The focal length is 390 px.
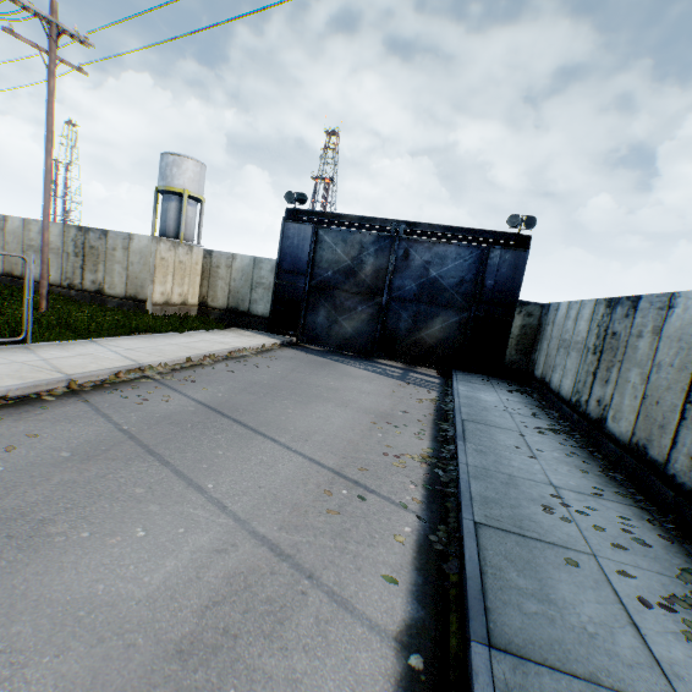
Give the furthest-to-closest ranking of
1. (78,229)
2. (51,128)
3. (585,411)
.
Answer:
(78,229) > (51,128) > (585,411)

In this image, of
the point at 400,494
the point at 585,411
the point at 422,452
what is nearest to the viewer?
the point at 400,494

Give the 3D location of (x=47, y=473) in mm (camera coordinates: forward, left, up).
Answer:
(4644, 3601, -1542)

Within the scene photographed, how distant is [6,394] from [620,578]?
9196 millimetres

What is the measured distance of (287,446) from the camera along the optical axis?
6.60 metres

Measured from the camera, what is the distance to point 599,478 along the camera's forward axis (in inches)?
274

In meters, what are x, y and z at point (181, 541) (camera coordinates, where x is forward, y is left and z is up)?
(3.87, 1.65, -1.96)

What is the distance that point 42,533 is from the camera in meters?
3.65

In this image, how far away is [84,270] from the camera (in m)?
18.1

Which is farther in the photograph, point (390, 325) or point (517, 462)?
point (390, 325)

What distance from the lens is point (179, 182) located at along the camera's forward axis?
36.3m

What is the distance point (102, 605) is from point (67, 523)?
1243 mm

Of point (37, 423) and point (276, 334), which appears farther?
point (276, 334)

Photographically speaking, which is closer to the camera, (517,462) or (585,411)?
(517,462)

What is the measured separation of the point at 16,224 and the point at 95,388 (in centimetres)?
1675

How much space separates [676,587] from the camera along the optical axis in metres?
4.14

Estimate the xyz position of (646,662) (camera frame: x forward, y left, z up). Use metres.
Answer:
(3.08, -2.40, -2.53)

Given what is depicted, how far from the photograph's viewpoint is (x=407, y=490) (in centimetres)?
573

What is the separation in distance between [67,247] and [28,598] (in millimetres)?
19629

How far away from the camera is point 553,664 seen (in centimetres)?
291

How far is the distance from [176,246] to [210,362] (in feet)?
29.3

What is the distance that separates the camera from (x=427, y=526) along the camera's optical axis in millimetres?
4875

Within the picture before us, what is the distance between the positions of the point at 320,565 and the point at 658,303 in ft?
24.8
